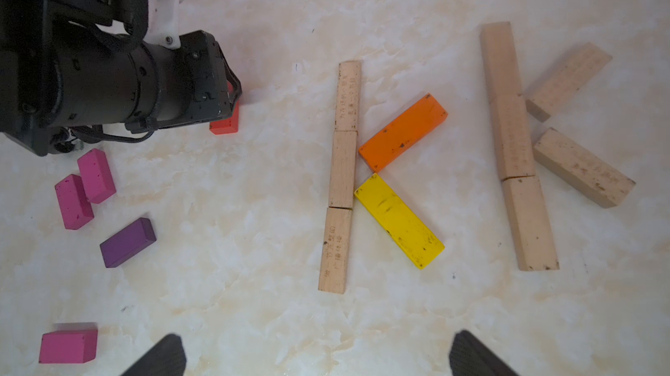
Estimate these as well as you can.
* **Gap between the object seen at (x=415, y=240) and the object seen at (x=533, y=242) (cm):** 5.8
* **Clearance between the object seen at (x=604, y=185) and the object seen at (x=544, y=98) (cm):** 1.3
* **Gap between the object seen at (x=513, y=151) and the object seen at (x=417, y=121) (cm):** 3.9
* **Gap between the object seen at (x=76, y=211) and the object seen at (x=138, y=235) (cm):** 4.5
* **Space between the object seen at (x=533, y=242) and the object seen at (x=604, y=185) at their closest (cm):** 1.3
